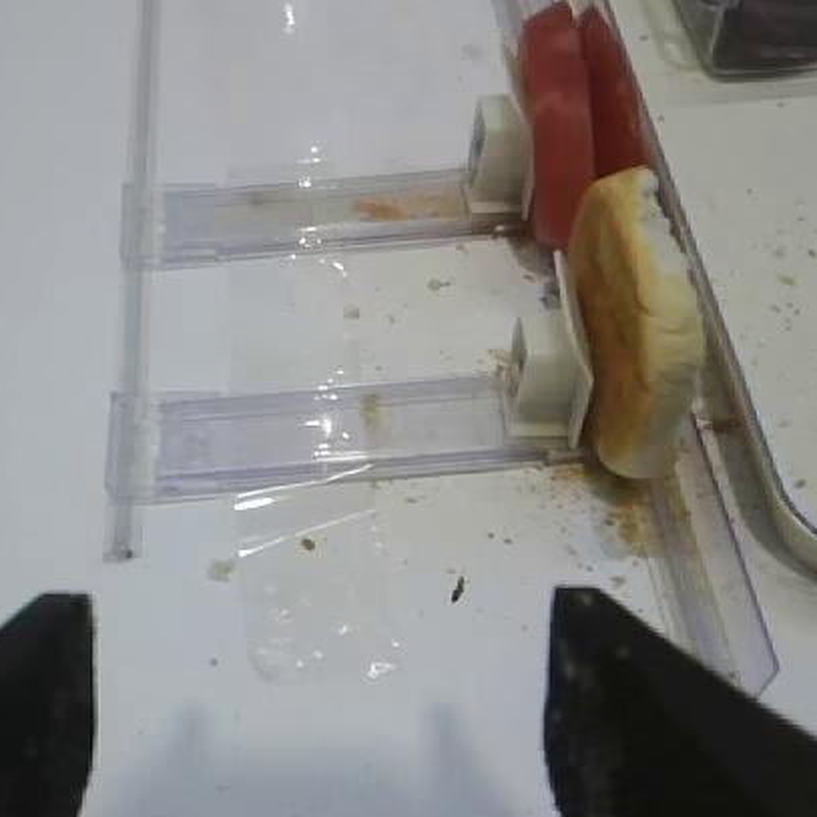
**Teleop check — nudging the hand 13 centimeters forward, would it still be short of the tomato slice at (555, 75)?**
Yep.

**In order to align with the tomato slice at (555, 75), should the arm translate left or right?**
To bring the tool in line with the tomato slice at (555, 75), nudge it right.

